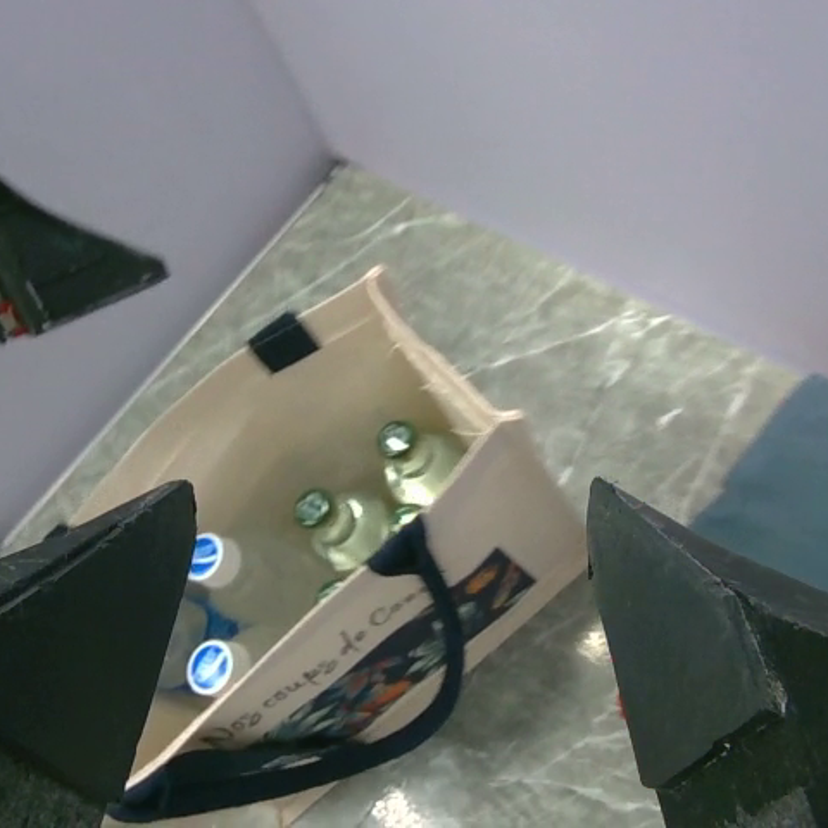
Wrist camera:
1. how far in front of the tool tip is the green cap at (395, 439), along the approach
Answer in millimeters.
194 millimeters
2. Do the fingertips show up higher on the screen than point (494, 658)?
Yes
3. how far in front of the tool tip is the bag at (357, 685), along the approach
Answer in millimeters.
60 millimeters
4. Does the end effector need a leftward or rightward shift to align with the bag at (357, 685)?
Left
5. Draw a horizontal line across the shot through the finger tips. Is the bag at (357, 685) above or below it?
Below
